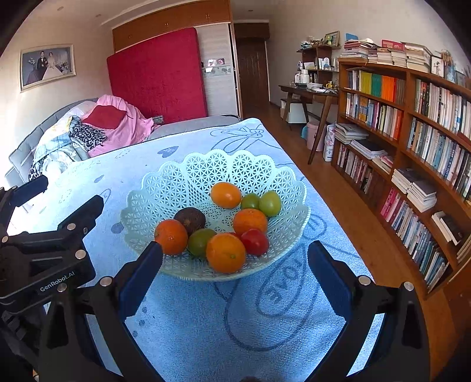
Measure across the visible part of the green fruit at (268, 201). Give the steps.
True size ≈ 2.8 cm
Opposite edges: (262, 195), (279, 212)
Size in pixels = √((279 - 262)² + (212 - 195)²) = 24 px
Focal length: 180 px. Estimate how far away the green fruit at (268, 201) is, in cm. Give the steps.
Distance from the camera = focal length × true size / size in pixels = 180 × 2.8 / 24 = 21.0 cm
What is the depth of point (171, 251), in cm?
16.7
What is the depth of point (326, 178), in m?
1.543
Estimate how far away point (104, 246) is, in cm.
22.1
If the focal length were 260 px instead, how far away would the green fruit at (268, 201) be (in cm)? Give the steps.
Distance from the camera = focal length × true size / size in pixels = 260 × 2.8 / 24 = 30.3 cm
